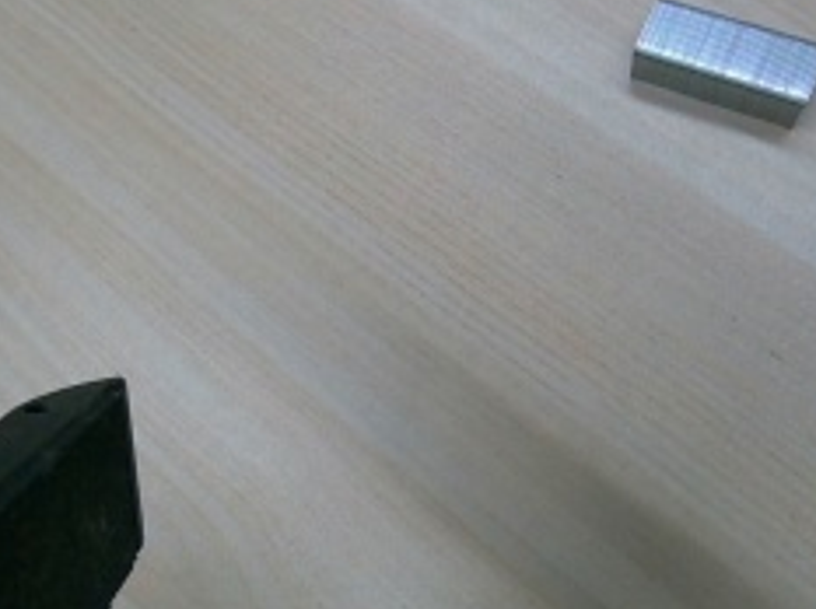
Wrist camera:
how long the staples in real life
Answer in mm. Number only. 34
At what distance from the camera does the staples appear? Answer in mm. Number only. 143
